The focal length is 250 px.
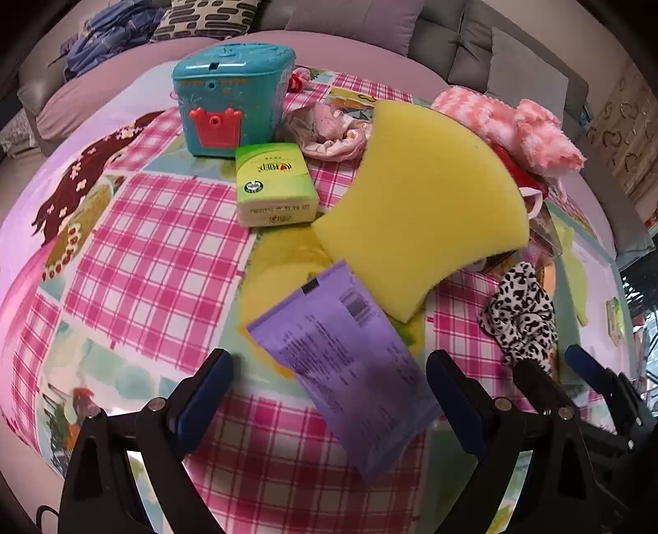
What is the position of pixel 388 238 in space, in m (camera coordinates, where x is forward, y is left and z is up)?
(0.110, -0.027, 0.020)

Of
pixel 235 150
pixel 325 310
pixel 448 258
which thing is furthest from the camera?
pixel 235 150

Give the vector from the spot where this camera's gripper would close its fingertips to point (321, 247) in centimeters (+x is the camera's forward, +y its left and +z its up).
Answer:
(2.4, 0.4, 5.6)

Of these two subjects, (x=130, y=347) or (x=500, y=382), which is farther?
(x=500, y=382)

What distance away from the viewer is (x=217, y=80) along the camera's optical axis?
108mm

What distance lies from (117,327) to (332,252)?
5.35 inches

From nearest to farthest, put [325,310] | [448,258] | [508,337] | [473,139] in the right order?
1. [473,139]
2. [448,258]
3. [325,310]
4. [508,337]

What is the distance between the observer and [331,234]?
134mm

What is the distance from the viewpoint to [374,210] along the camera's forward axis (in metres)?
0.11

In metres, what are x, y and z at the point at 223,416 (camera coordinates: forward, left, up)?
(0.102, 0.050, -0.064)

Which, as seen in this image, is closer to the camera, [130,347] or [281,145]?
[130,347]

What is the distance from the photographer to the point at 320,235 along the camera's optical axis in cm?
14.1

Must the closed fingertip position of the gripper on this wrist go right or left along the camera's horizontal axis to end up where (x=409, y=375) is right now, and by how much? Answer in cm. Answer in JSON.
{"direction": "right", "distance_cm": 4.0}

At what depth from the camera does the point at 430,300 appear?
15.5cm

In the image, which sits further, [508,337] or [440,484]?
[508,337]

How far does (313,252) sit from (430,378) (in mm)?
98

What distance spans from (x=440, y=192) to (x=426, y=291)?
0.157 ft

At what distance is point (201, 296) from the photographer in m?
0.13

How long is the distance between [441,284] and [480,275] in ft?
0.15

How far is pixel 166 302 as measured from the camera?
120 mm

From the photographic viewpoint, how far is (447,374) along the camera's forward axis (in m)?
0.09

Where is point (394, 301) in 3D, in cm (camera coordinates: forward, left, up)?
(12.8, -3.5, -1.0)

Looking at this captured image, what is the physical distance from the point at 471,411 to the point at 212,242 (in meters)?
0.16

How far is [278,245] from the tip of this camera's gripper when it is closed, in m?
0.07

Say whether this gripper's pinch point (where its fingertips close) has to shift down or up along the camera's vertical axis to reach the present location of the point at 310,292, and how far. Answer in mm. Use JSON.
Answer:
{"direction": "up", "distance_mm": 30}

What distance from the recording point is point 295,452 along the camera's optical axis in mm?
100

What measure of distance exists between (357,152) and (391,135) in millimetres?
115
